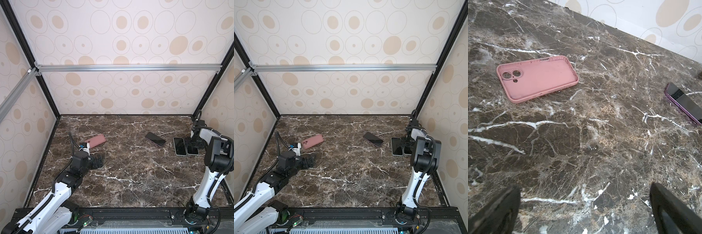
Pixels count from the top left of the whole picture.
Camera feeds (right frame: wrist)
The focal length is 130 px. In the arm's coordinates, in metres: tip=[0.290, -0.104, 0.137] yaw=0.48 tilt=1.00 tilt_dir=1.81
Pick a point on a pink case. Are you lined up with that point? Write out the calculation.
Pink case: at (537, 78)
Going straight down, the gripper lands at: (554, 192)
Offset right in the image ≈ -0.055 m
Offset up in the image ≈ 0.191 m
Image right, in the arm's axes = (cos(yaw), sin(yaw)) = (cos(0.48), sin(0.48)) = (0.887, 0.462)
Image up, in the arm's axes = (-sin(yaw), cos(yaw)) = (-0.462, 0.887)
Move = offset right * image right + offset up * image up = -0.055 * (0.887, 0.462) + 0.191 * (-0.462, 0.887) = (-0.137, 0.144) m
Target = tip + move = (0.290, -0.104) + (-0.137, 0.144) = (0.153, 0.040) m
Length of the move = sqrt((-0.137)^2 + 0.144^2) = 0.199 m
Lined up (within 0.02 m)? 0.199 >= 0.02, so no
